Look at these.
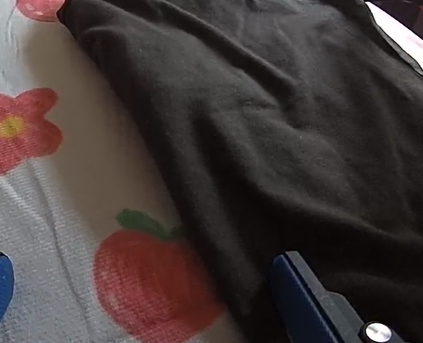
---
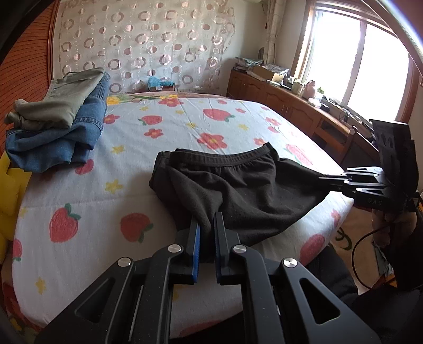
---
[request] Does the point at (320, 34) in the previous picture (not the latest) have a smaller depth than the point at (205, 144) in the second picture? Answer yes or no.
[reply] Yes
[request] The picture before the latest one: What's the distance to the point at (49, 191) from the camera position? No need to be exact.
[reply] 125 mm
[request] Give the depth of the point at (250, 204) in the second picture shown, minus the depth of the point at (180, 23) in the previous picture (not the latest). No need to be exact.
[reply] -25 mm
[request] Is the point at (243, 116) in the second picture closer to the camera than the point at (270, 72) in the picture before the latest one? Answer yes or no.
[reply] No
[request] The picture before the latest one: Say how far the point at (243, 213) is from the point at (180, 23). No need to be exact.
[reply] 107 mm
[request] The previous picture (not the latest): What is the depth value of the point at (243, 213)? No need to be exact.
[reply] 123 mm
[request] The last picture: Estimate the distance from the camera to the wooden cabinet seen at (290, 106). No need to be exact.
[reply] 1246 mm
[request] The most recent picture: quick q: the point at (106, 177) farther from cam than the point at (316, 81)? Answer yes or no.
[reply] No
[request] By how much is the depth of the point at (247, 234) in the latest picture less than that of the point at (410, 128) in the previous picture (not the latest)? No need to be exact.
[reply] 30 mm
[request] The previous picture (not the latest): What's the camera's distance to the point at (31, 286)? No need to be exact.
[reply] 102 mm
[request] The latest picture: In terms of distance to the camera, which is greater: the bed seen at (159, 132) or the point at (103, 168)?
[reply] The bed seen at (159, 132)
